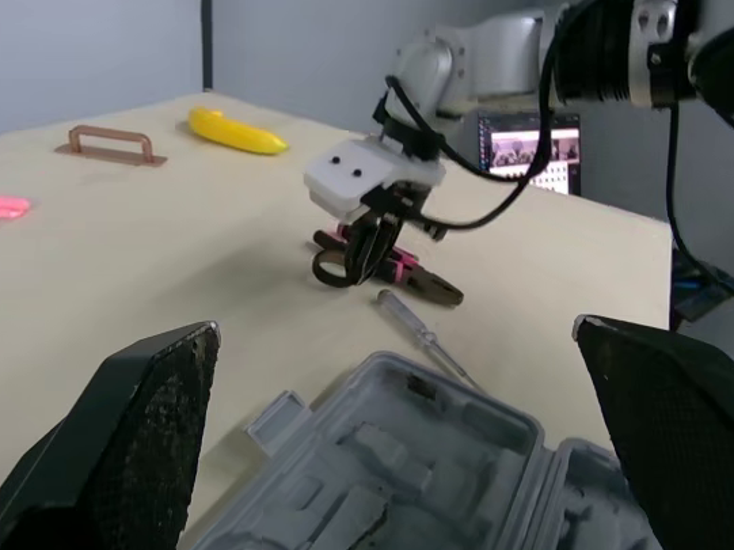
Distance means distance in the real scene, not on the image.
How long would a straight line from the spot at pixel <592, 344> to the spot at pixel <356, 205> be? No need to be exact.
Best guess: 10 in.
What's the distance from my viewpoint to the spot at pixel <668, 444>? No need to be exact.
Around 3 in.
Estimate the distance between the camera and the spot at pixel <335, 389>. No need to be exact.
Depth: 14 in.
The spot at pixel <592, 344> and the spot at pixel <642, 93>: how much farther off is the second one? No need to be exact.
Just about 7 in.
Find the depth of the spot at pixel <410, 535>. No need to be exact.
10 in, roughly.
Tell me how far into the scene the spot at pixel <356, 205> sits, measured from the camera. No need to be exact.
It's roughly 14 in from the lens.
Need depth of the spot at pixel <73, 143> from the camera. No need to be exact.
The spot at pixel <73, 143> sits about 25 in away.
